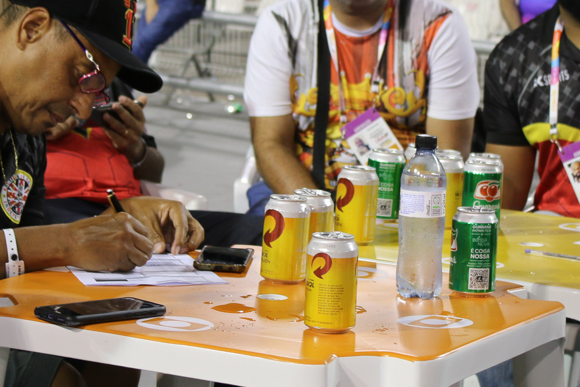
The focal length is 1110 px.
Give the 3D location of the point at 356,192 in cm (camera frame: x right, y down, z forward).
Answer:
(14, 0, 243)

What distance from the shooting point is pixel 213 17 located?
7.71m

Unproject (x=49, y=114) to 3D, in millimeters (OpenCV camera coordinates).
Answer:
(-507, -167, 2312)

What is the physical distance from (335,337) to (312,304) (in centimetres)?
7

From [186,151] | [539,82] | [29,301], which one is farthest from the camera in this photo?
[186,151]

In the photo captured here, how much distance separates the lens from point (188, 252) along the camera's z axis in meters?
2.51

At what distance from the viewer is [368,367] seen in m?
1.68

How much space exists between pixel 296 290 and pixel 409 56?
1441mm

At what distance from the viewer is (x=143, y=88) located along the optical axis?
2.44 m

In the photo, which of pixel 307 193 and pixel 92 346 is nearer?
pixel 92 346

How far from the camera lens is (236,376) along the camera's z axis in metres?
1.65

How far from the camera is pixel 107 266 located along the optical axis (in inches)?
86.0

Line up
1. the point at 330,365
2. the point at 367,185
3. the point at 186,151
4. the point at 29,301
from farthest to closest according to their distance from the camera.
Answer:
1. the point at 186,151
2. the point at 367,185
3. the point at 29,301
4. the point at 330,365

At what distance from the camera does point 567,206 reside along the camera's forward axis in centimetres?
321

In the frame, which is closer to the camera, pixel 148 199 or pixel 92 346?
pixel 92 346

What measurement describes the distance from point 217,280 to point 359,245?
16.1 inches

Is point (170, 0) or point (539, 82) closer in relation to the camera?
point (539, 82)

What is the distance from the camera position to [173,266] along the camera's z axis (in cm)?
230

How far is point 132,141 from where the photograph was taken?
10.2 feet

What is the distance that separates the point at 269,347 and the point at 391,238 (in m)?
0.91

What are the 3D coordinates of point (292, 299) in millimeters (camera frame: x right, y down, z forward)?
(3, 192, 2030)

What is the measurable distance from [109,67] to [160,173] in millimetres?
1113

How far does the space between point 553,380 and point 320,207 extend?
53 cm
